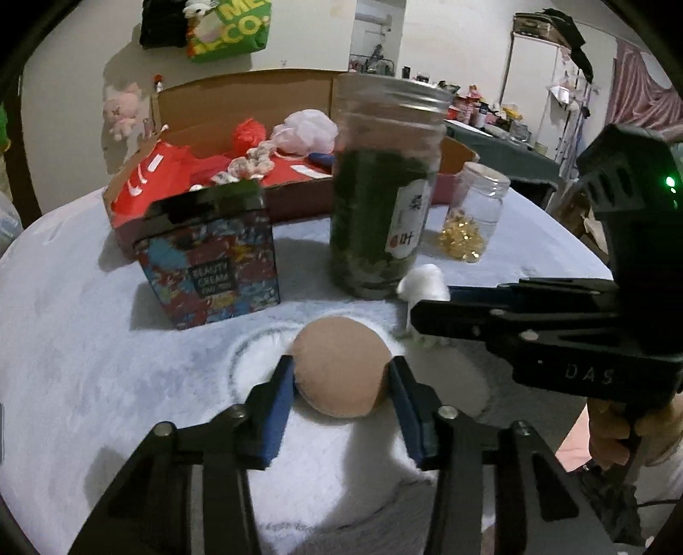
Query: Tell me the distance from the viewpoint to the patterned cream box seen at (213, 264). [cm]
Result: 11.5
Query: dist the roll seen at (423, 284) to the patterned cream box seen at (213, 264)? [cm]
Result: 11.3
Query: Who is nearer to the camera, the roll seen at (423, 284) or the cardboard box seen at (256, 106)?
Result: roll
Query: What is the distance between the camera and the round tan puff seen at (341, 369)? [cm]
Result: 11.0
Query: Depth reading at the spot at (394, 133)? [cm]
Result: 9.6
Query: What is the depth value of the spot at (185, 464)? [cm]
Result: 5.8
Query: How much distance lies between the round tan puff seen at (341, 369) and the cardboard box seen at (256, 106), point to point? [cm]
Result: 40.8
